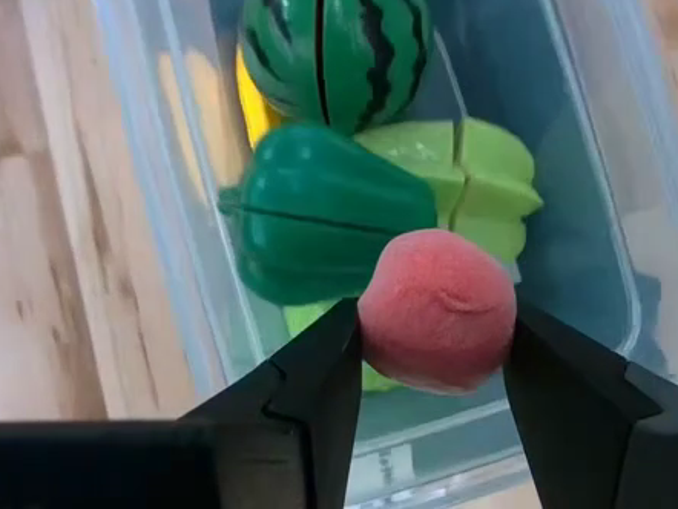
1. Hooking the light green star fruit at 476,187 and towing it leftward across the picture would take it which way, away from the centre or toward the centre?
toward the centre
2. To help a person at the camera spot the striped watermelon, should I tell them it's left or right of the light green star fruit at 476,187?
left
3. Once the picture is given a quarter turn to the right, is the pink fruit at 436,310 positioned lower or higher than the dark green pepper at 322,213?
lower
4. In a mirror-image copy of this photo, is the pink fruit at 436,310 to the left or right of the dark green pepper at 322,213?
left
